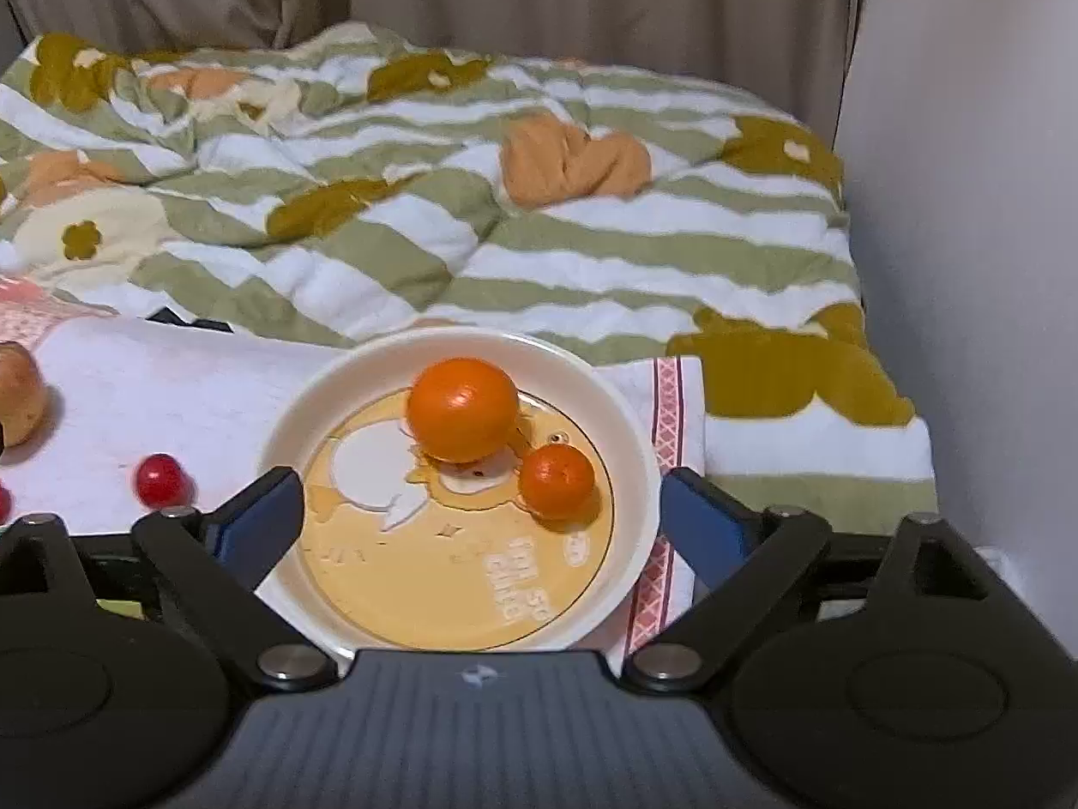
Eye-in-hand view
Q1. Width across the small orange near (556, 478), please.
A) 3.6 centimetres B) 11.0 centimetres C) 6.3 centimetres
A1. A

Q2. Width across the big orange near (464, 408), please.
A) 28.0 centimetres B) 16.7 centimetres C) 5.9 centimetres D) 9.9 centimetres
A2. C

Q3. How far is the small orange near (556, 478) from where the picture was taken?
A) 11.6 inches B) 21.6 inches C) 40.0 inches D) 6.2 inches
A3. A

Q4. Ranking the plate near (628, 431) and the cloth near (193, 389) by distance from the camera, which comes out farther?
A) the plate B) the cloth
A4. B

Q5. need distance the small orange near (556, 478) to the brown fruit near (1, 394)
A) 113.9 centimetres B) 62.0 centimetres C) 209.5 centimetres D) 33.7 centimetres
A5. D

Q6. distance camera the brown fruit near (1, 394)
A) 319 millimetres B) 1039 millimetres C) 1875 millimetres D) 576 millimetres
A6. A

